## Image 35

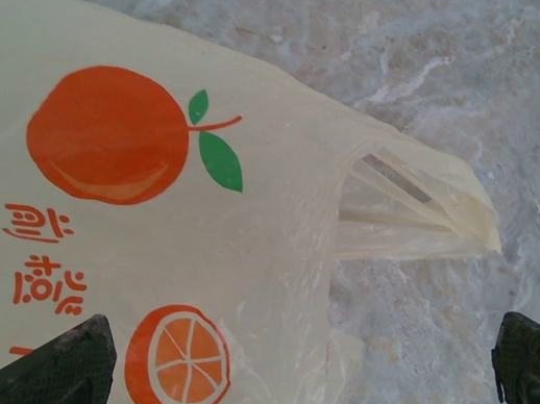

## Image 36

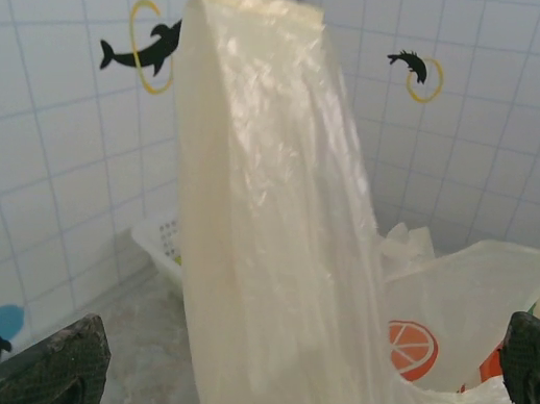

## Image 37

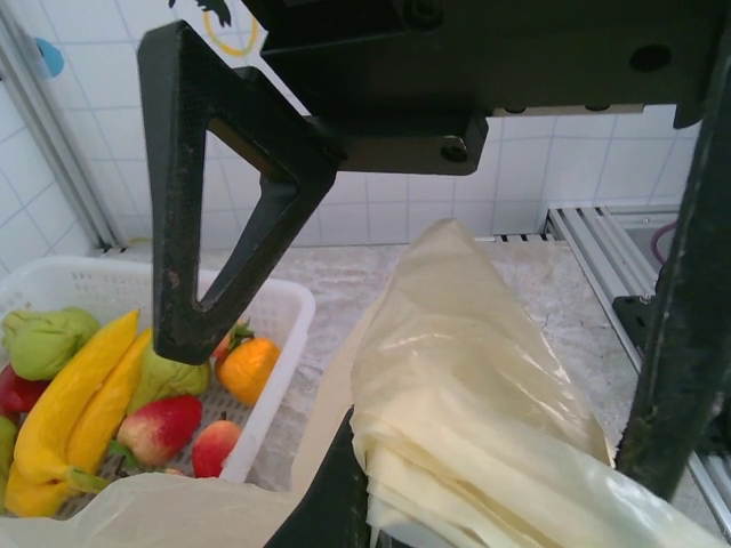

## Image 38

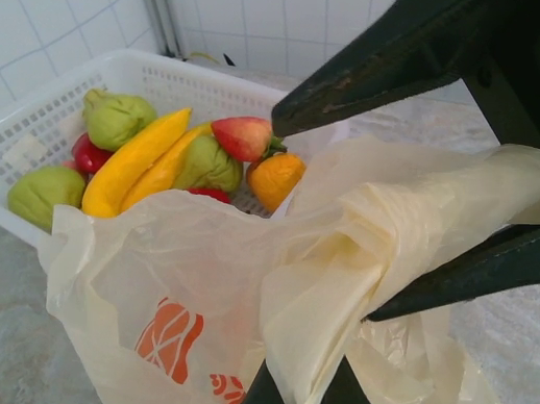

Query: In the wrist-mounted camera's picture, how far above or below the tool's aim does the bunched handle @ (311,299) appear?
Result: up: 0.5 inches
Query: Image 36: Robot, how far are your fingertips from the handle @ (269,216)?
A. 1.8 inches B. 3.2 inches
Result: A
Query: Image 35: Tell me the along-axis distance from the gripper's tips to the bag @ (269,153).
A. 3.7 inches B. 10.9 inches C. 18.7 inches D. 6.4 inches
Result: D
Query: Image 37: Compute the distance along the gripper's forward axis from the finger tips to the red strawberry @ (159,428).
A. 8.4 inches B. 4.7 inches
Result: A
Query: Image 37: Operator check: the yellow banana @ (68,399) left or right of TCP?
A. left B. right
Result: A
